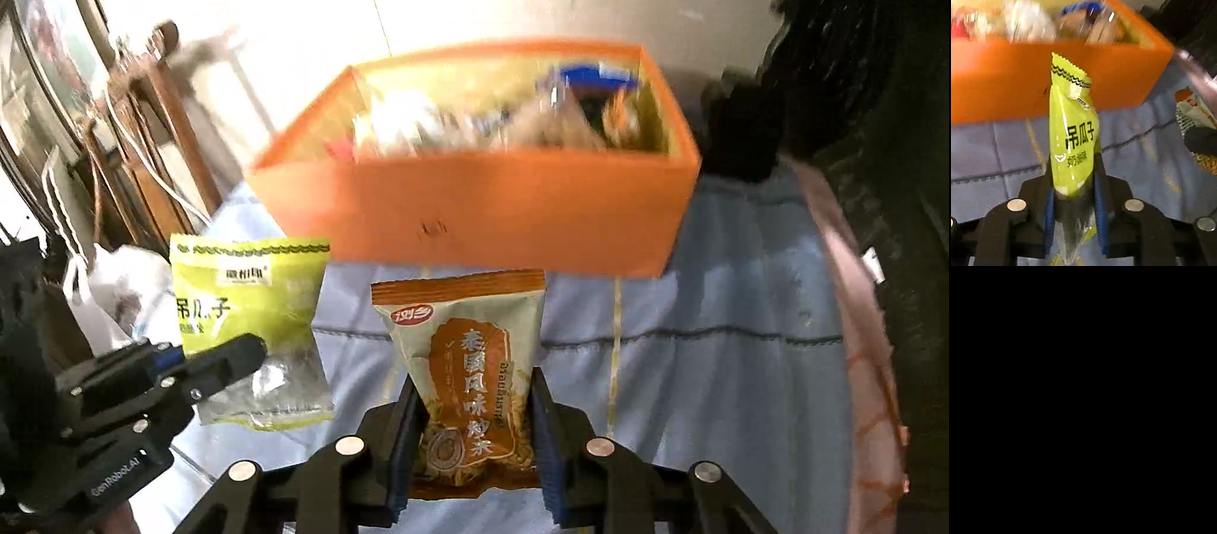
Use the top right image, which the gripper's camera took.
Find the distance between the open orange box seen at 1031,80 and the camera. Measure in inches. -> 9.3
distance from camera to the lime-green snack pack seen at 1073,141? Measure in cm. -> 9.4
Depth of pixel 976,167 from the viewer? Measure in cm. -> 22.7
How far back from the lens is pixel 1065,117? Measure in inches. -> 3.6
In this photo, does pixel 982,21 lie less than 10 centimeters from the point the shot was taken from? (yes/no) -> No.
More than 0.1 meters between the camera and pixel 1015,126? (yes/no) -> Yes.
